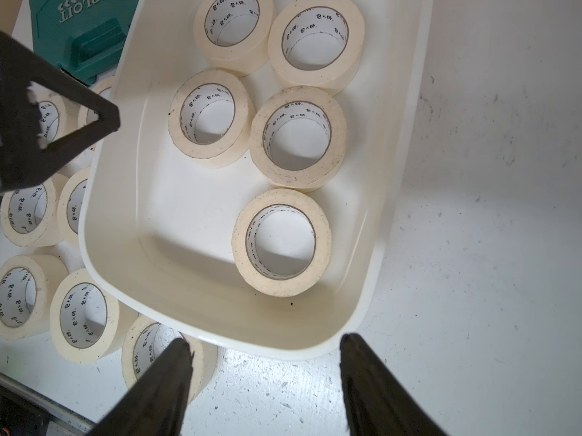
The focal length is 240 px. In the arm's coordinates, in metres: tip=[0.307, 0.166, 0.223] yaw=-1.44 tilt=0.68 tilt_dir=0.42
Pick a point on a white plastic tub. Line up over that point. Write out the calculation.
White plastic tub: at (162, 206)
Spot straight below the gripper: (297, 295)
Gap right in the image ≈ -0.197 m
Gap up in the image ≈ 0.108 m
Image right, in the arm's axes = (cos(yaw), sin(yaw)) = (cos(-1.44), sin(-1.44)) = (0.130, -0.991)
Image up, in the arm's axes = (-sin(yaw), cos(yaw)) = (0.991, 0.130)
Move = gap right × image right + gap up × image up = -0.197 × (0.130, -0.991) + 0.108 × (0.991, 0.130) = (0.081, 0.209) m
New position = tip + move = (0.307, 0.166) + (0.081, 0.209) = (0.388, 0.375) m
Length of the move = √(0.081² + 0.209²) = 0.224 m
Lined up to begin with (within 0.02 m)? 0.224 ≥ 0.02, so no
